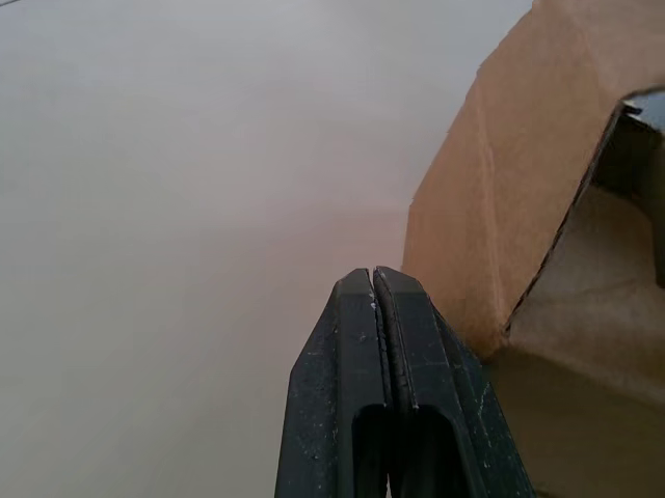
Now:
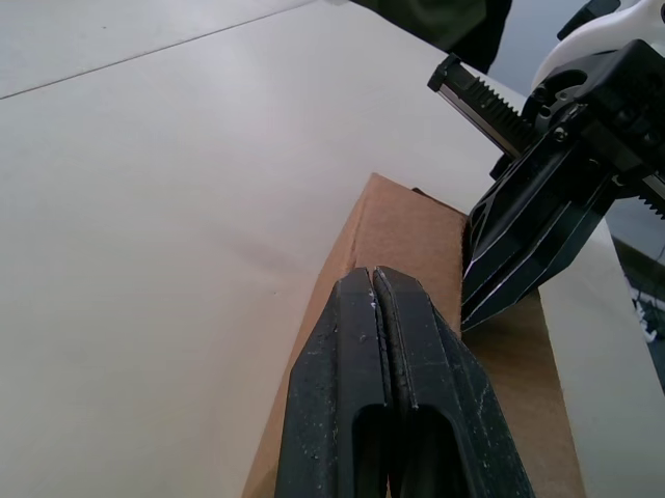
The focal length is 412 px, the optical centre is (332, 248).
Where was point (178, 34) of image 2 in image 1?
out of view
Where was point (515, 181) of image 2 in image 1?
out of view
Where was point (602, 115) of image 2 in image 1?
out of view
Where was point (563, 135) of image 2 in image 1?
out of view
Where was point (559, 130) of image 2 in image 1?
out of view
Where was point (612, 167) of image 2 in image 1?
out of view
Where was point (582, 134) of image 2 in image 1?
out of view
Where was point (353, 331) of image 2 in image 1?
on the gripper
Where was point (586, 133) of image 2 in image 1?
out of view
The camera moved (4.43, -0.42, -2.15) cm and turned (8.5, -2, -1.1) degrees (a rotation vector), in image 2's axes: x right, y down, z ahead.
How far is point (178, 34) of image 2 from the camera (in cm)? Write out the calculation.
Match in image 1: out of view, so can't triangulate
Depth by eye ≈ 32.2 cm
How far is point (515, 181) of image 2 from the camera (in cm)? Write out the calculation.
Match in image 1: out of view, so can't triangulate
Depth by eye ≈ 12.2 cm
